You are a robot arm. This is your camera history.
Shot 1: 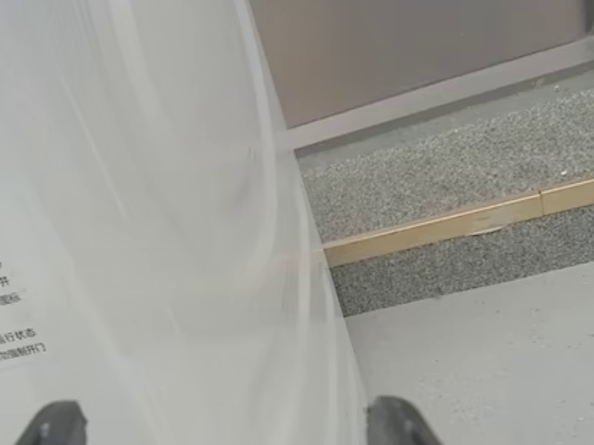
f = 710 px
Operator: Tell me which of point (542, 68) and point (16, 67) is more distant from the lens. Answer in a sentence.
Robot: Point (542, 68) is deeper.
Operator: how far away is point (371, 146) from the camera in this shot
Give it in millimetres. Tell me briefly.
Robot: 1211 mm or so.
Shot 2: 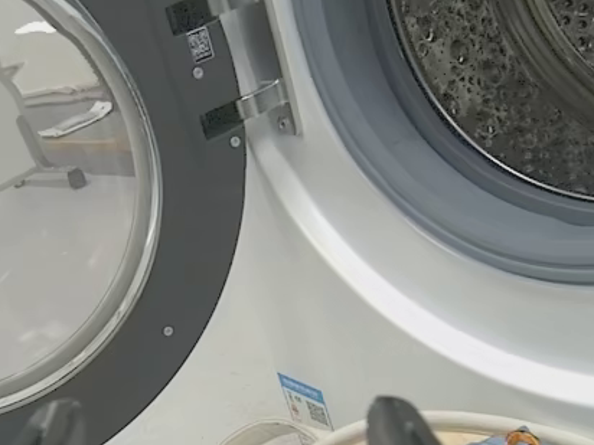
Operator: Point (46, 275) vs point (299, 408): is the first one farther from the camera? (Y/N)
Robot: N.
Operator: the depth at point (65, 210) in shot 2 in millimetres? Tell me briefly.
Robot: Close to 499 mm.
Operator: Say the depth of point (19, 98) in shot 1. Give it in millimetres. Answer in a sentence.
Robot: The depth is 224 mm.
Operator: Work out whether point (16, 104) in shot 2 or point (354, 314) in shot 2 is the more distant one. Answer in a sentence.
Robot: I think point (354, 314) in shot 2.
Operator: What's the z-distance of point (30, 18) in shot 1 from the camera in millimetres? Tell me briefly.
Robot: Looks like 243 mm.
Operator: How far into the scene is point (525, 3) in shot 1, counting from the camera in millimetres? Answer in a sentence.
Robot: I'd say 1194 mm.
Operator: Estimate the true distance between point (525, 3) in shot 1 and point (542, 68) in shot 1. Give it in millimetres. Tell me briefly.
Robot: Around 106 mm.
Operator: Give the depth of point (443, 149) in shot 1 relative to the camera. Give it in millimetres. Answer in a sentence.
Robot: The depth is 1122 mm.
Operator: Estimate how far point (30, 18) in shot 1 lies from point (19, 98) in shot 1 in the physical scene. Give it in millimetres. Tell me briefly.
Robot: Around 35 mm.
